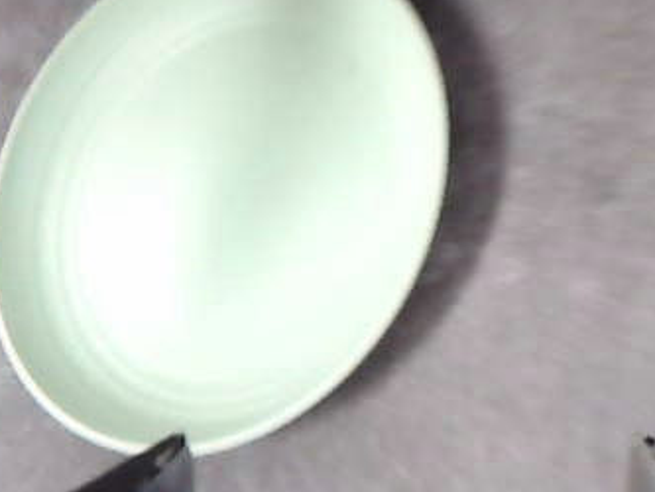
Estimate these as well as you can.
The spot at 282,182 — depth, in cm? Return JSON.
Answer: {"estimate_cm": 34.1}
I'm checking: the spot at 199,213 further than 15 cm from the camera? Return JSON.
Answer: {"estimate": true}
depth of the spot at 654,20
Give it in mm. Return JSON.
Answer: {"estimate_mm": 289}
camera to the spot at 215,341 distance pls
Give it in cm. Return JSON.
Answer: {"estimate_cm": 33.6}
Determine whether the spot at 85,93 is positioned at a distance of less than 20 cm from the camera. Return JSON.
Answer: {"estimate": false}
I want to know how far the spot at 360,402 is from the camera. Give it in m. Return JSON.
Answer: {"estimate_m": 0.303}
